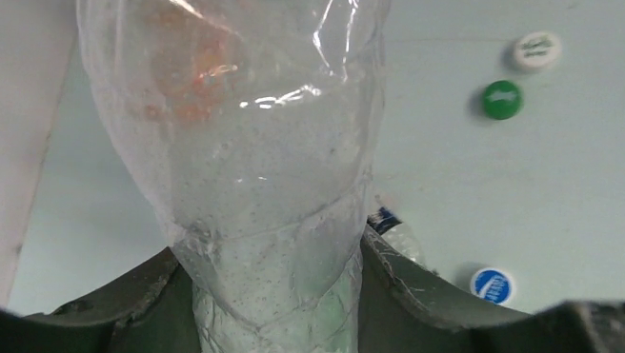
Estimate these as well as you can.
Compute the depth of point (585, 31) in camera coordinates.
323 mm.
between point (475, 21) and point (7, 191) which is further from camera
Point (7, 191).
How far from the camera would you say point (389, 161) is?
369 mm.
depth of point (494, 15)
353 mm.
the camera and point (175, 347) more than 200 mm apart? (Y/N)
N.
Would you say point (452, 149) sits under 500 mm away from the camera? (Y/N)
Y.
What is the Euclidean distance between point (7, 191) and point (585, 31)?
711 mm.
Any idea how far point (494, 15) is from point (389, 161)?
151 mm.
